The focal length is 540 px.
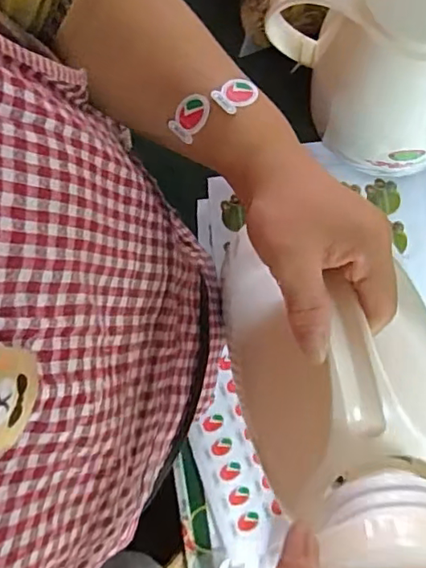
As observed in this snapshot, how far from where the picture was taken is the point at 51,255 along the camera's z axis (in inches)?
9.75

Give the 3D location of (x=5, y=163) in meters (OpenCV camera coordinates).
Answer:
(-0.081, -0.051, 0.225)

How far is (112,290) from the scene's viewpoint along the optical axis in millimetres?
300

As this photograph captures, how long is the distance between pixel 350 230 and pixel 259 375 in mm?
149

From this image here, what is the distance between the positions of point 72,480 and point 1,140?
0.518ft

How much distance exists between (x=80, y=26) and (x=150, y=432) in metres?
0.249

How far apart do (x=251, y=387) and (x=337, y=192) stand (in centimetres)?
16.4

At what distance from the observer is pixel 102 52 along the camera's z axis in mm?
304

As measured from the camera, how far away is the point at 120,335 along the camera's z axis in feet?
1.040

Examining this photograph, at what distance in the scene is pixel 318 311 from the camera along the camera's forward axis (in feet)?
0.936

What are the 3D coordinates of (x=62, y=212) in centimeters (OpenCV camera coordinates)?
(-6.5, -3.5, 25.1)

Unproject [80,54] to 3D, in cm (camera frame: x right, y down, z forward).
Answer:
(-7.7, -13.5, 30.5)

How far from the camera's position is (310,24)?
51.5 cm

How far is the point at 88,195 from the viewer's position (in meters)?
0.269

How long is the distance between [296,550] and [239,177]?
179 millimetres

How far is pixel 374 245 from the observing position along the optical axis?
0.275m

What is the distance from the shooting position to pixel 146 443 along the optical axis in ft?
1.231

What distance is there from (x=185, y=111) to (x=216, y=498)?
39.2cm
